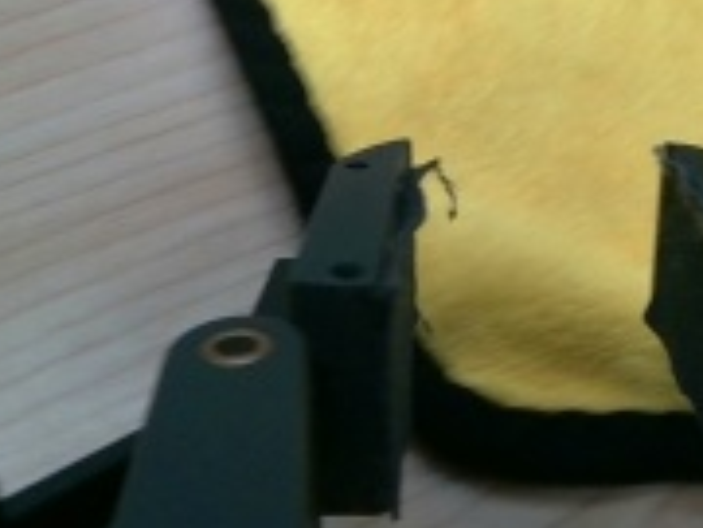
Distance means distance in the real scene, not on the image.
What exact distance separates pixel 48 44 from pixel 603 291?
0.10 meters

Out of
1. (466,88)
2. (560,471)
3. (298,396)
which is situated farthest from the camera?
(466,88)

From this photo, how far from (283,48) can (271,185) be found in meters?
0.03

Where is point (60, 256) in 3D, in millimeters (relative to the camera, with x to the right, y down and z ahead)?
(-44, -1, 135)

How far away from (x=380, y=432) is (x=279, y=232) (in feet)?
0.21

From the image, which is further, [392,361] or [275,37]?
[275,37]

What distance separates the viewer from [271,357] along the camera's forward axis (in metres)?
0.07

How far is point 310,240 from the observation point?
0.08m

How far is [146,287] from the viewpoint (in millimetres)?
132

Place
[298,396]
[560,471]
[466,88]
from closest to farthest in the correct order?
[298,396], [560,471], [466,88]

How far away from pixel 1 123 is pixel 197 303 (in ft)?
0.16

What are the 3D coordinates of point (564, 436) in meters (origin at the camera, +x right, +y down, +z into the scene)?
(0.030, 0.024, 0.119)

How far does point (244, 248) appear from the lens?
13.4 cm

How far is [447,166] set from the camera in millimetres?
140

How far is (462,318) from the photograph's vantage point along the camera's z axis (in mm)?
128

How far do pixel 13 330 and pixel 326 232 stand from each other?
67 mm

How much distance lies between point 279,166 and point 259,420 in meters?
0.08

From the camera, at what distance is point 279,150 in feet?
0.47

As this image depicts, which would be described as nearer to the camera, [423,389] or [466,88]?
[423,389]

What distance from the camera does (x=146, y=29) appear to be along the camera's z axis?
0.16m

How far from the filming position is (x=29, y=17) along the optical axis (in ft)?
0.52

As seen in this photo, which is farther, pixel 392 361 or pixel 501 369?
pixel 501 369

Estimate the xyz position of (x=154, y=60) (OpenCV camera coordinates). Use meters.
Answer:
(-0.035, -0.036, 0.153)
